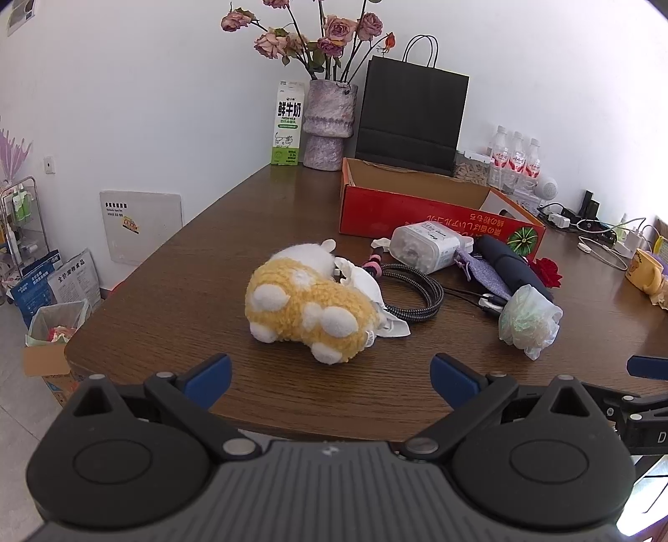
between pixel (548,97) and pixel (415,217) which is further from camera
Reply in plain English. Pixel (548,97) is further away.
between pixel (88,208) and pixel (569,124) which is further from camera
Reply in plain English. Pixel (88,208) is further away.
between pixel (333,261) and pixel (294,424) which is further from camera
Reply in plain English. Pixel (333,261) is further away.
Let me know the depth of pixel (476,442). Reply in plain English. About 57 millimetres from the camera.
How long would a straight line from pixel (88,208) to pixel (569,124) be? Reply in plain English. They're about 1834 millimetres apart.
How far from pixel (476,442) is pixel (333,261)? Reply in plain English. About 233 millimetres, straight-line.
